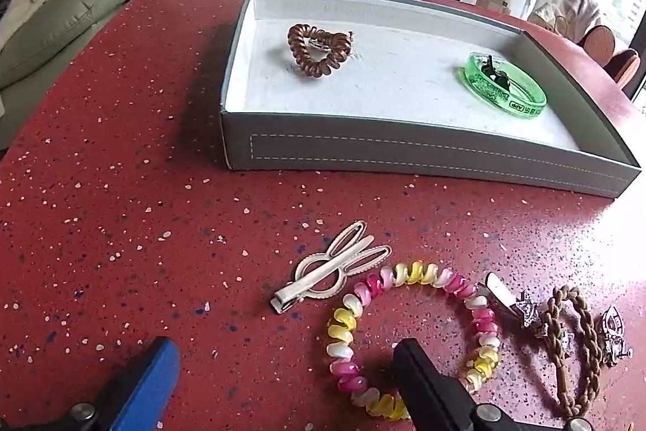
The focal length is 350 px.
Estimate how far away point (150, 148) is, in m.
0.180
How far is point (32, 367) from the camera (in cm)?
11.5
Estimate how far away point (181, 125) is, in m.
0.189
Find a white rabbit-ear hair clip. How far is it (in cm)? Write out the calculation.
Position in the image: (329, 277)
Edge pixels: (314, 253), (340, 290)
Size in pixels = √((340 − 314)² + (290 − 253)²) = 45 px
Actual size ≈ 1.9 cm
Depth = focal length × actual size / size in pixels = 350 × 1.9 / 45 = 14.8 cm
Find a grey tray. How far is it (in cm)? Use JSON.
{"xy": [421, 151], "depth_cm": 15.2}
